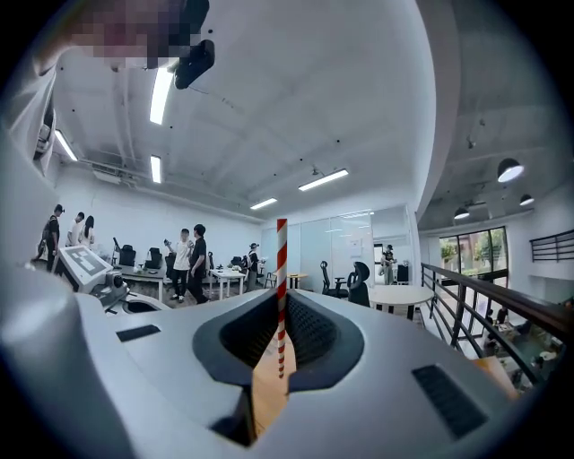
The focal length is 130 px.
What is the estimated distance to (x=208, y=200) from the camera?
4391mm

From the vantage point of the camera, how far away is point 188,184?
156.52 inches

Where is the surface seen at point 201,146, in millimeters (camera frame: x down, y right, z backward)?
(-2044, -2163, -2830)

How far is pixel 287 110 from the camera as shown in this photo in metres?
2.057

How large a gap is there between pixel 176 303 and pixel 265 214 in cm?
459.2

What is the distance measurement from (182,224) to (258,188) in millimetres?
3005

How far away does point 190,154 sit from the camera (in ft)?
9.921

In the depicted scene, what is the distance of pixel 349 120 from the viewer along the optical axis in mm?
2093

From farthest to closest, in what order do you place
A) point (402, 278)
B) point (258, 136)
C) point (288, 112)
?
point (402, 278) > point (258, 136) > point (288, 112)

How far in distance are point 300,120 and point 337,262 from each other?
3.435 meters

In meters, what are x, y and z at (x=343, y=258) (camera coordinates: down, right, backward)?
(0.838, 1.509, -3.355)

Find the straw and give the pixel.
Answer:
(281, 260)

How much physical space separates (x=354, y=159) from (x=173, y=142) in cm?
458.3

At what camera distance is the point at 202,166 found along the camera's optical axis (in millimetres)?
3625

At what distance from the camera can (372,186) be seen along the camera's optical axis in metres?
3.131

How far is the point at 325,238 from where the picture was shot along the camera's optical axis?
3.838 meters

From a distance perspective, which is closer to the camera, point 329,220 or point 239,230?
point 329,220

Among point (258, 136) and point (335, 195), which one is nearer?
point (258, 136)
